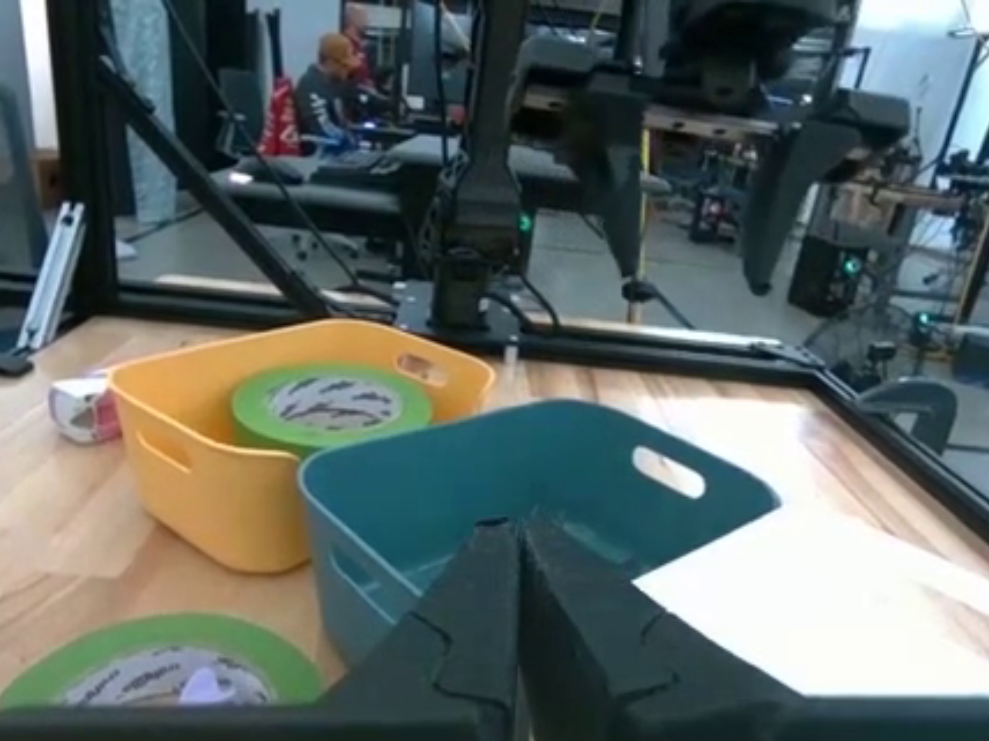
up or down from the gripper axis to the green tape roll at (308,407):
down
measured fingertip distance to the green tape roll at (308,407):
34 centimeters
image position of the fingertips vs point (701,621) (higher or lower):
higher
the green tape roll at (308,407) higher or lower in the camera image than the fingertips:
higher
